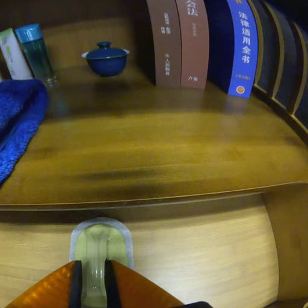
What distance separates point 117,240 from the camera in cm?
18.8

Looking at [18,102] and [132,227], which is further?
[132,227]

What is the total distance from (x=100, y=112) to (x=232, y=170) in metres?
0.153

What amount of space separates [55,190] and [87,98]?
161 mm

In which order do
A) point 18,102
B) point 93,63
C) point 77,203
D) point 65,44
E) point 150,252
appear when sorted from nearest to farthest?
point 77,203 → point 18,102 → point 150,252 → point 93,63 → point 65,44

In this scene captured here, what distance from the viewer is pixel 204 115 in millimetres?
222

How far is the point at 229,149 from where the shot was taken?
179 millimetres

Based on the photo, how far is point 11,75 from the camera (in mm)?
244

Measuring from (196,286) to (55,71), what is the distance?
0.477 m

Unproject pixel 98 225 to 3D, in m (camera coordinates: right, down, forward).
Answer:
(-0.060, 0.093, 0.203)

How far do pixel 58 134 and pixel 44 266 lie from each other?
0.613ft

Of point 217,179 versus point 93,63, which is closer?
point 217,179

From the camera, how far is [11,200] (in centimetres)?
11.8

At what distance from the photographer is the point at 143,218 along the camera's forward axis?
0.242 meters

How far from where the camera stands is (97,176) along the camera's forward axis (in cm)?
14.4

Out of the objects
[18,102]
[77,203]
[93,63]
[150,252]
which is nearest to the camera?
[77,203]

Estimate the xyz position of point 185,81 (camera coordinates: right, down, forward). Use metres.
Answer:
(0.052, -0.118, 0.266)

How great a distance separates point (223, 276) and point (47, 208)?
0.231 m

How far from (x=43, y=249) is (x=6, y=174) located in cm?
13.9

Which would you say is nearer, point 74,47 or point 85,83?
point 85,83

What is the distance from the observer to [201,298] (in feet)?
0.574

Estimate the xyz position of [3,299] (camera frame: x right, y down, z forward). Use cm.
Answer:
(-17.7, 21.6, 12.7)

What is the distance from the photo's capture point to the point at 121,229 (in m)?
0.203
